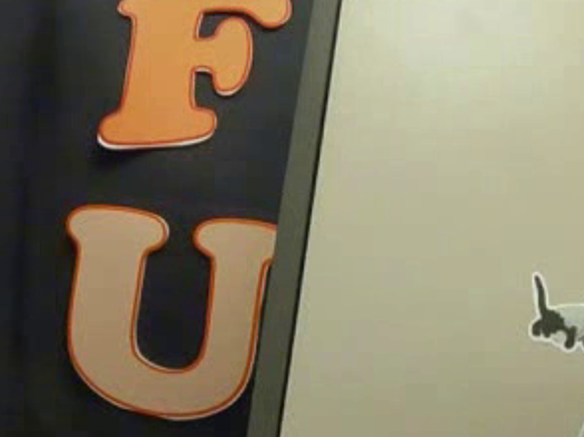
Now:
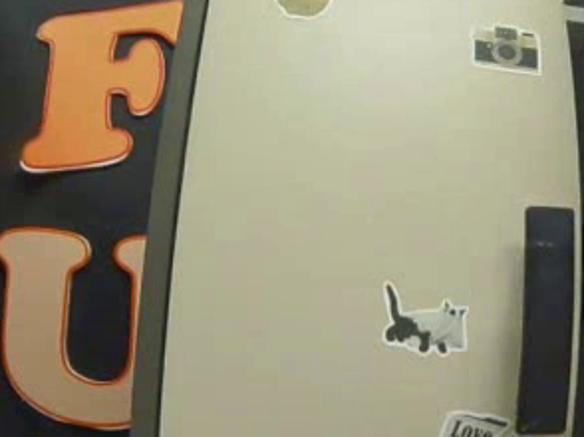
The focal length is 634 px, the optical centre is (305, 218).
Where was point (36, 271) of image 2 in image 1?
[109, 250]
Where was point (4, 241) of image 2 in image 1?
[76, 218]
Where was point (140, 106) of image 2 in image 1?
[226, 85]
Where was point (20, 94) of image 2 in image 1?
[98, 68]
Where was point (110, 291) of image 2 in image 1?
[186, 274]
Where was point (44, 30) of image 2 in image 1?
[126, 5]
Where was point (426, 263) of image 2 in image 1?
[571, 254]
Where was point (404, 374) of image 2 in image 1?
[543, 371]
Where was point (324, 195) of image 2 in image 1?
[471, 178]
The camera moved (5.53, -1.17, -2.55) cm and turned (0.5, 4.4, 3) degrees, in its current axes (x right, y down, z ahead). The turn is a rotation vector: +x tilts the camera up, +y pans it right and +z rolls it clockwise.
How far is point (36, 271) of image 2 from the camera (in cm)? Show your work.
Match in image 1: (109, 250)
Lens distortion: too large to triangulate
Estimated depth ≈ 90.0 cm
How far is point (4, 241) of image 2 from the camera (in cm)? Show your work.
Match in image 1: (76, 218)
Lens distortion: too large to triangulate
Estimated depth ≈ 90.9 cm
